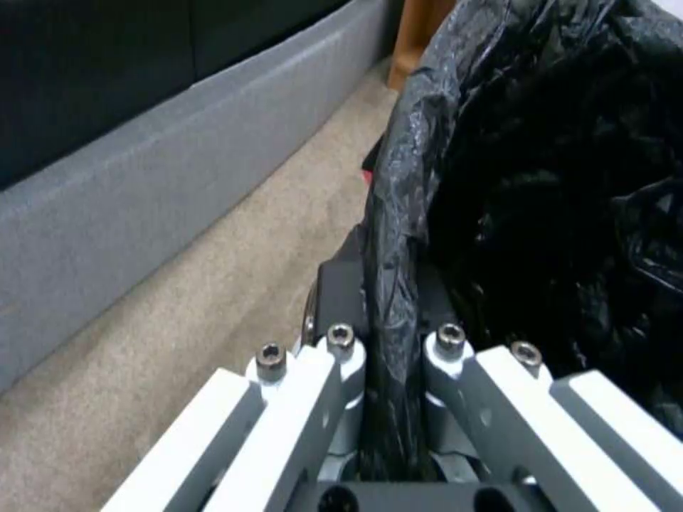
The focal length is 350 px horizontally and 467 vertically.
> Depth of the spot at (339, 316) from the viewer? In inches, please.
Approximately 3.9 inches
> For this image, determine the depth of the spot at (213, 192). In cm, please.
Approximately 56.7 centimetres
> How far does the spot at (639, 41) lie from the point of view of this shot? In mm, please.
Approximately 148 millimetres
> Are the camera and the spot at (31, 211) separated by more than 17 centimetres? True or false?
True
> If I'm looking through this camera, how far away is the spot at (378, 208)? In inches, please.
Approximately 4.2 inches
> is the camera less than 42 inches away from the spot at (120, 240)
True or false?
True
